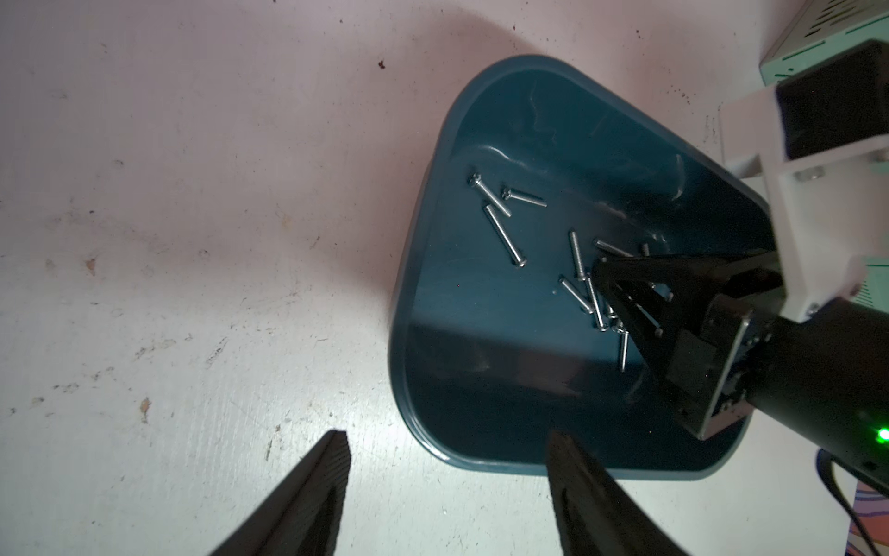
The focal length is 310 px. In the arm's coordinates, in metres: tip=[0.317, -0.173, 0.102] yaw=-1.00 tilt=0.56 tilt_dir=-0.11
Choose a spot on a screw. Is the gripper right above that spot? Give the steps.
Screw: pixel (520, 259)
Spot straight below the gripper: (420, 412)
Offset right in the image ≈ 0.083 m
Offset up in the image ≈ 0.055 m
Image right, in the arm's axes = (cos(yaw), sin(yaw)) = (cos(-1.00), sin(-1.00)) = (0.540, -0.841)
Image up, in the arm's axes = (-sin(yaw), cos(yaw)) = (0.841, 0.540)
Move = offset right × image right + offset up × image up = 0.083 × (0.540, -0.841) + 0.055 × (0.841, 0.540) = (0.091, -0.040) m
New position = tip + move = (0.317, -0.173) + (0.091, -0.040) = (0.408, -0.213) m
Distance to move = √(0.091² + (-0.040)²) = 0.099 m
Lined up (within 0.02 m)? 0.099 ≥ 0.02, so no
